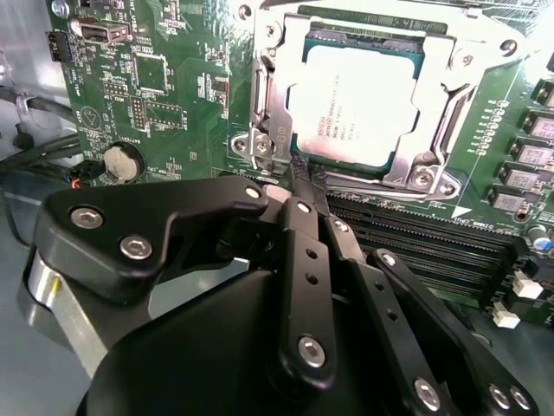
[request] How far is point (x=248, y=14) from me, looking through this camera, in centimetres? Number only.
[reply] 13.1
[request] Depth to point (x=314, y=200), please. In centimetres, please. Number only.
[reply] 13.0
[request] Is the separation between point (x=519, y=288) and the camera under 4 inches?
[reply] Nope
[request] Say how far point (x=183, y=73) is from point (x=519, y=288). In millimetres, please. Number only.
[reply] 171
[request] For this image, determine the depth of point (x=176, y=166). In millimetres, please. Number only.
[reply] 181
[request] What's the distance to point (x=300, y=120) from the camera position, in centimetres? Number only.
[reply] 14.1
